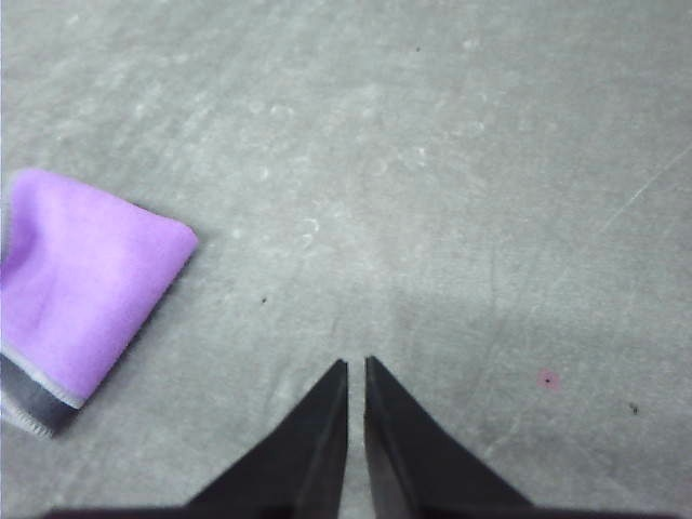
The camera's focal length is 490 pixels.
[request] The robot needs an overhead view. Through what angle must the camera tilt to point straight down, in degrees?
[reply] 35
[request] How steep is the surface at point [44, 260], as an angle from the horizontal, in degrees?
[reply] 34
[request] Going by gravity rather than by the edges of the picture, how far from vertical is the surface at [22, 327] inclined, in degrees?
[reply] 80
